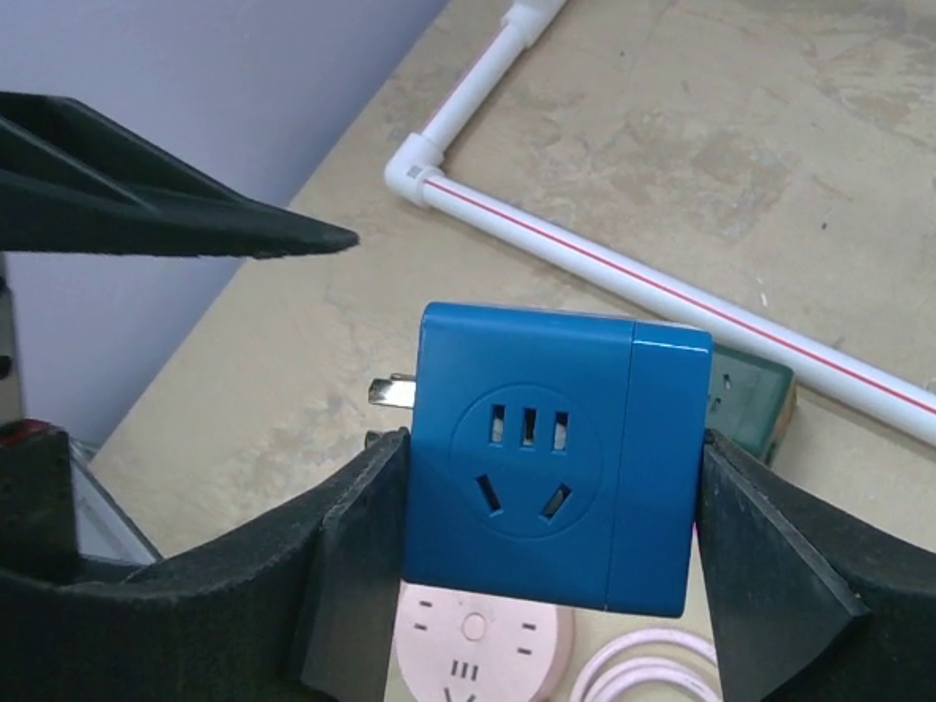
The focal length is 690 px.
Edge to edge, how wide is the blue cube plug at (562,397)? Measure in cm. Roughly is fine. 6 cm, roughly.
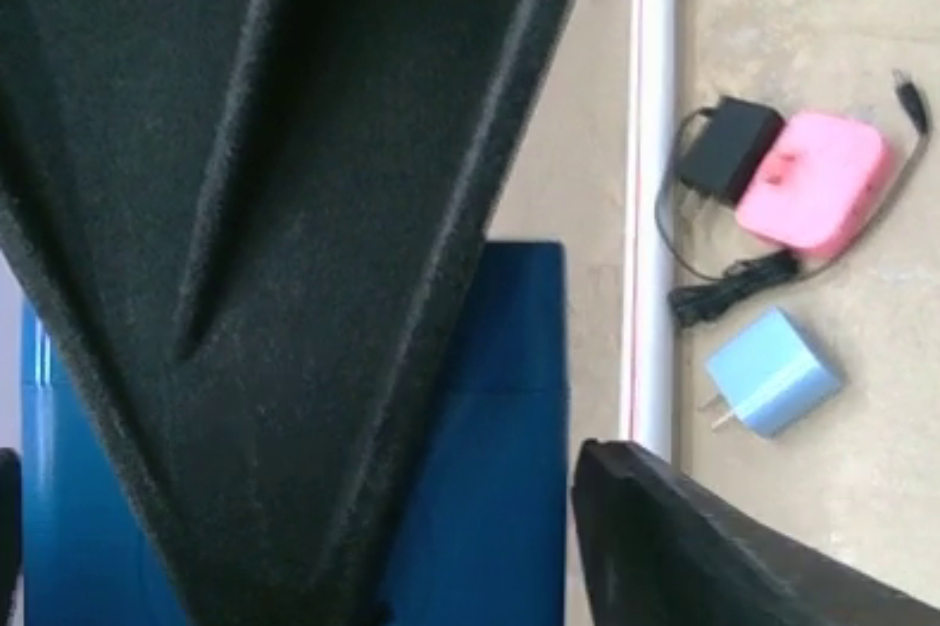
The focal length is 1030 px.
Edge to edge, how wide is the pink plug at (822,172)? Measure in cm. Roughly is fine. 6 cm, roughly.
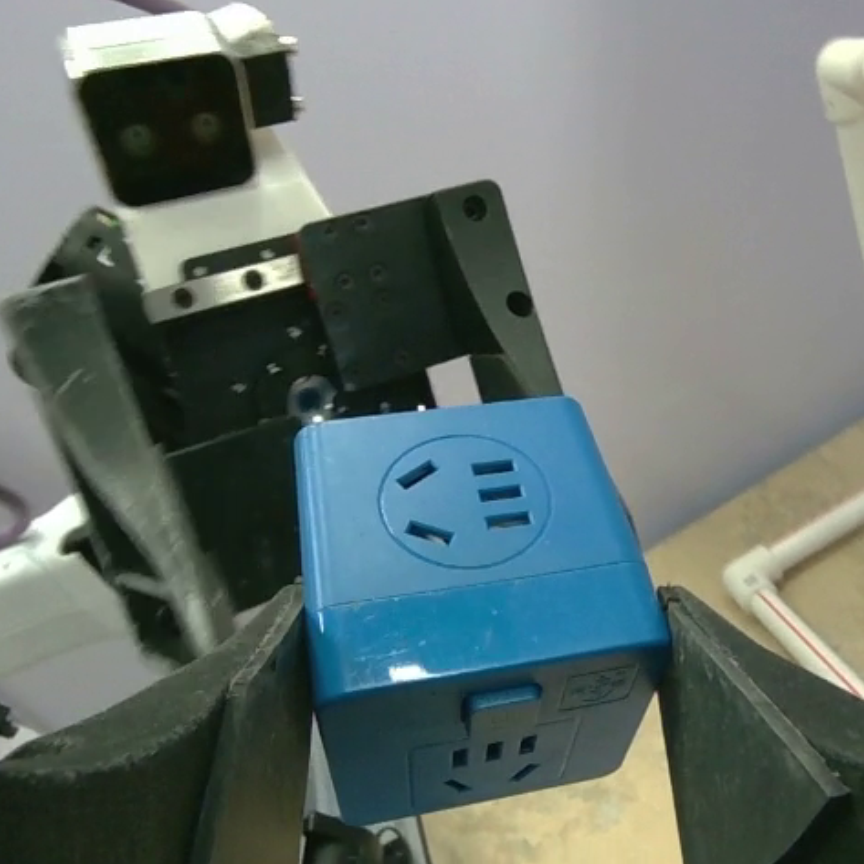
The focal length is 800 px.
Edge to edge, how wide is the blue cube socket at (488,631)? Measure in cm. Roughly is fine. 5 cm, roughly.
